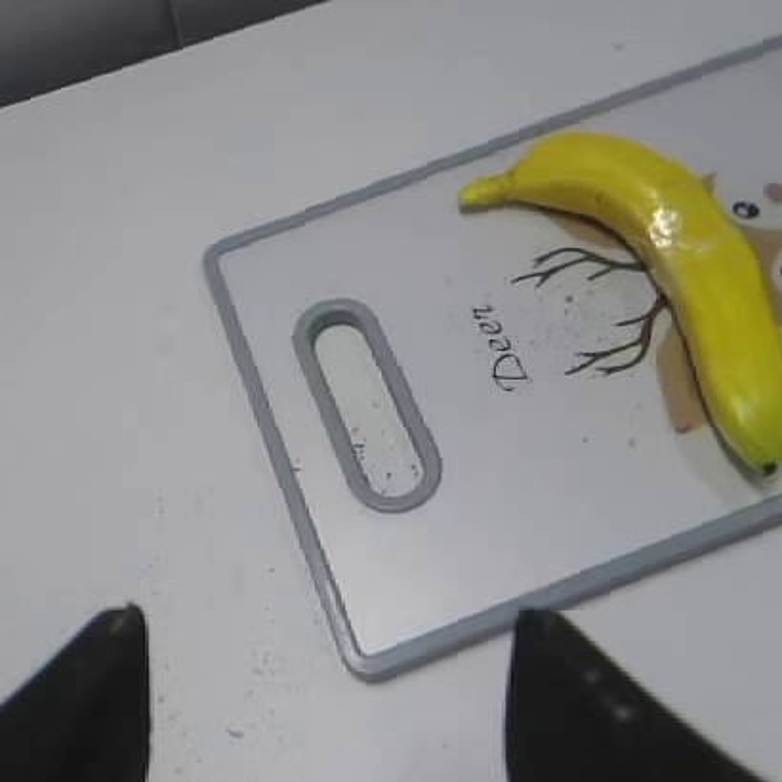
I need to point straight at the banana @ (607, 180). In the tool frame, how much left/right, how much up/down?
Right by 4.9in / up by 1.2in
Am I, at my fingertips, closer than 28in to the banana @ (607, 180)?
Yes
